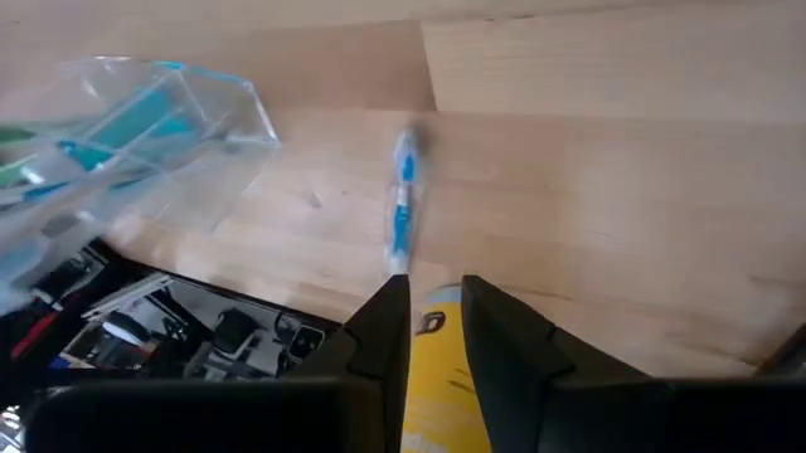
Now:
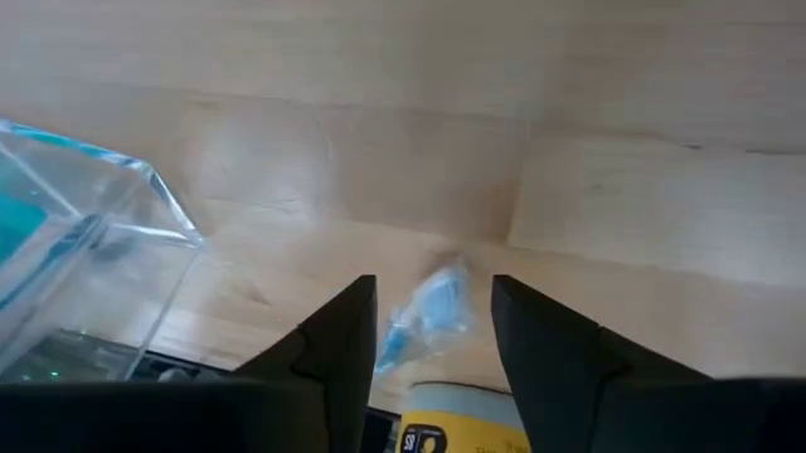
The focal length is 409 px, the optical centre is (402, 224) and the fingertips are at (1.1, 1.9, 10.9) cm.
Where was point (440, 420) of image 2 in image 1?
[441, 307]
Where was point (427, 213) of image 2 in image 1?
[388, 94]
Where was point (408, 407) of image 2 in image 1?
[423, 306]
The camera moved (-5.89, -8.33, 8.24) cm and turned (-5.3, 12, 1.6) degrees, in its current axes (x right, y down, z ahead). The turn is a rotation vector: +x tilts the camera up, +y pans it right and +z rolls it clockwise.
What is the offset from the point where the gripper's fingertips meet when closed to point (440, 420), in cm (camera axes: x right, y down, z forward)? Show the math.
Same point in image 1: (441, 307)
Lens distortion: small
With the camera's turn undone = (441, 307) rotated by (5.3, -12, -1.6) degrees = (357, 268)
Disparity in y = 268 - 420 = -152 px
Pixels from centre = 268 - 224 = 44 px
Depth = (focal length * move down - pixels from centre * move ahead) / disparity = (409 * (-8.33) - 44 * 8.24) / (-152) = (-3406.97 - 362.56) / (-152) = -3769.53 / (-152) = 24.8 cm
Right of the camera = (x - centre x) * depth / focal length = (440 - 402) * 24.8 / 409 = 2.3 cm
Down from the camera = (y - centre y) * depth / focal length = (420 - 224) * 24.8 / 409 = 11.9 cm
Offset = (right, down, depth) - fingertips = (2.3, 11.9, 24.8) - (1.1, 1.9, 10.9) = (1.2, 10.0, 13.9) cm
If I closed now, would that point be between the fingertips? no
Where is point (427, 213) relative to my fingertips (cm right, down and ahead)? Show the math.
Same point in image 1: (388, 94)
Lens distortion: small
With the camera's turn undone = (388, 94) rotated by (5.3, -12, -1.6) degrees = (294, 48)
Disparity in y = 48 - 213 = -165 px
Pixels from centre = 48 - 224 = -176 px
Depth = (focal length * move down - pixels from centre * move ahead) / disparity = (409 * (-8.33) - (-176) * 8.24) / (-165) = (-3406.97 - (-1450.24)) / (-165) = -1956.73 / (-165) = 11.9 cm
Right of the camera = (x - centre x) * depth / focal length = (427 - 402) * 11.9 / 409 = 0.7 cm
Down from the camera = (y - centre y) * depth / focal length = (213 - 224) * 11.9 / 409 = -0.3 cm
Offset = (right, down, depth) - fingertips = (0.7, -0.3, 11.9) - (1.1, 1.9, 10.9) = (-0.4, -2.2, 1.0) cm
If I closed now, would that point be between the fingertips? no
